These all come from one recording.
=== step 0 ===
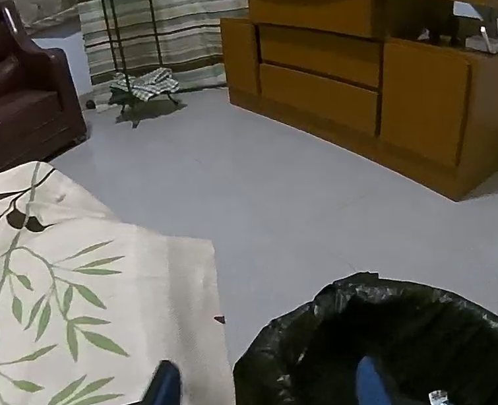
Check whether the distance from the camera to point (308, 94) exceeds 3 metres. no
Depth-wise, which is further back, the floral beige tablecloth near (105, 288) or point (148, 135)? point (148, 135)
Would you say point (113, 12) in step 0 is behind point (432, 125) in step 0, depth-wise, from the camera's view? yes
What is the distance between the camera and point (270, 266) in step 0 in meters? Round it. 1.1 metres
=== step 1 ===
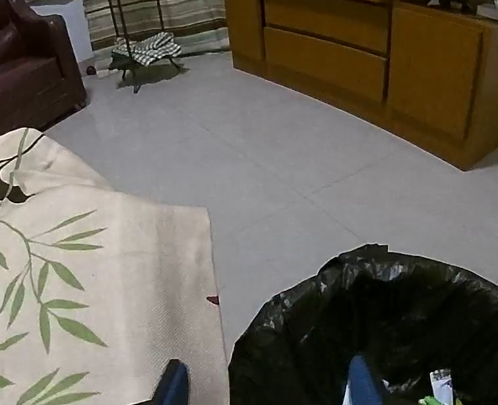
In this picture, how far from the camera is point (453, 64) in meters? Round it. 1.0 metres
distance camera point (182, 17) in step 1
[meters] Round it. 2.1 metres
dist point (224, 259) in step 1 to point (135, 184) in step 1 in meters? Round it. 0.5 metres
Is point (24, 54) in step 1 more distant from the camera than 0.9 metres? yes
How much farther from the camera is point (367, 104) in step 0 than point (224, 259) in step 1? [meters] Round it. 0.4 metres
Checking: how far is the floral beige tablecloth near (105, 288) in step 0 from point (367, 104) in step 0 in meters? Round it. 1.3 metres
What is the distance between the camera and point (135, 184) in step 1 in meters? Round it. 1.3 metres
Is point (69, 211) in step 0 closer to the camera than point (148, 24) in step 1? yes
